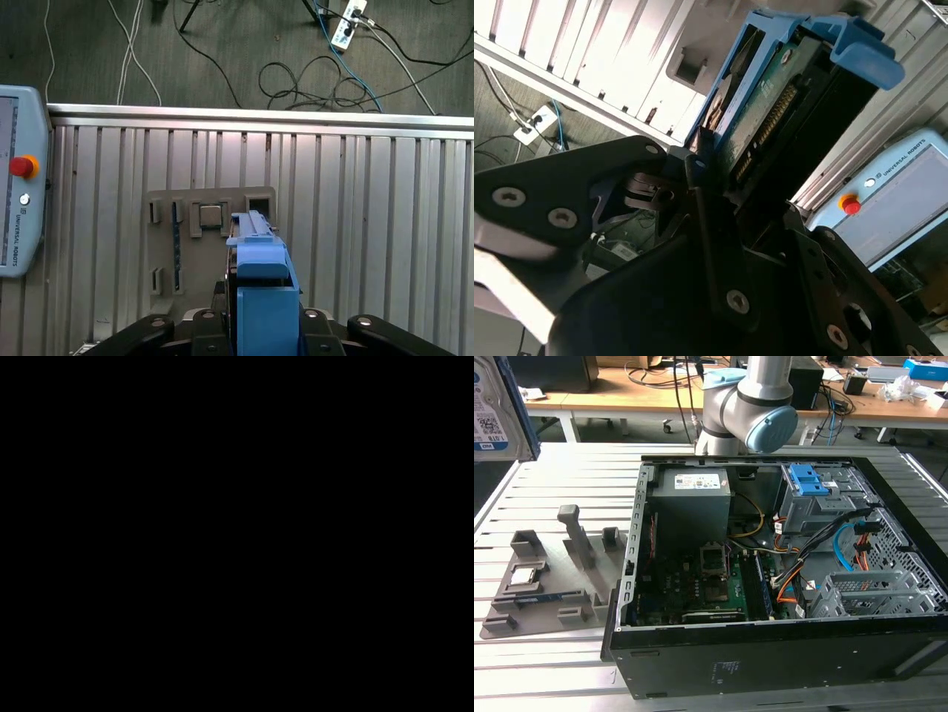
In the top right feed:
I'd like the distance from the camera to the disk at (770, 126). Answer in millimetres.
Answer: 107
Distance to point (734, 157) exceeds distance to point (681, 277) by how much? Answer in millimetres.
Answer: 50
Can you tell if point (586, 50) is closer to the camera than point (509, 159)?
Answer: yes
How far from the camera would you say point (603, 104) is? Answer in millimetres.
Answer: 463
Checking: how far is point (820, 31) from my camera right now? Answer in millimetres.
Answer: 103
